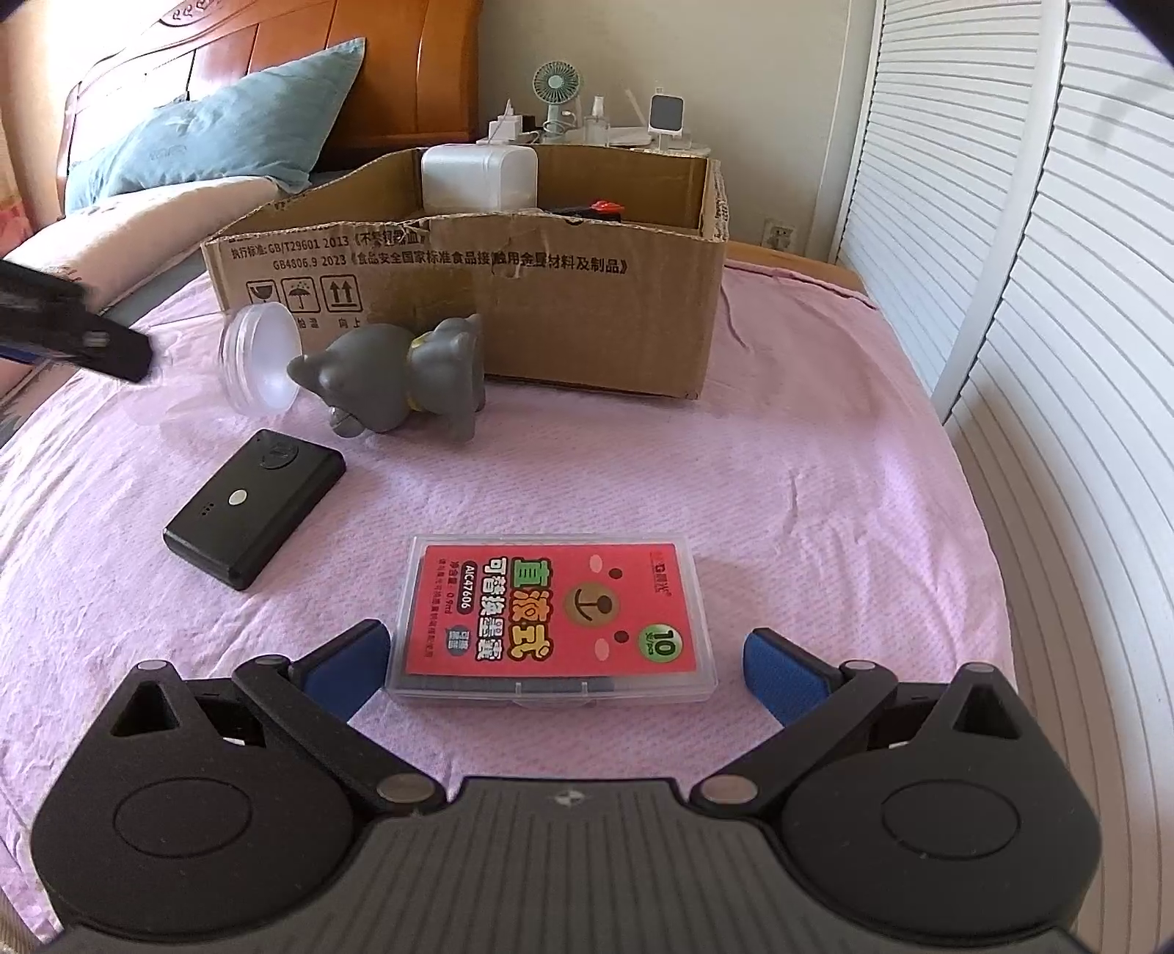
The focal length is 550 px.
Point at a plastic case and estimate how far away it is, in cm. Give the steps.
Position in the image: (532, 621)
Edge pixels: (398, 620), (704, 620)
Size in the image = 704 - 398 = 306 px
True size ≈ 8.6 cm
Depth = focal length * true size / size in the image = 550 * 8.6 / 306 = 15.5 cm
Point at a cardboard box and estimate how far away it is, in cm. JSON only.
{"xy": [613, 306], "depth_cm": 20.3}
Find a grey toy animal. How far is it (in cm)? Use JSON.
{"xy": [381, 372], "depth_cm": 19.0}
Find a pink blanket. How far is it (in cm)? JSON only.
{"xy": [813, 485], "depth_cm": 20.1}
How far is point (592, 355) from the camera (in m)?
0.220
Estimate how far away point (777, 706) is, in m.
0.109
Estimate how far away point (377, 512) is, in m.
0.186
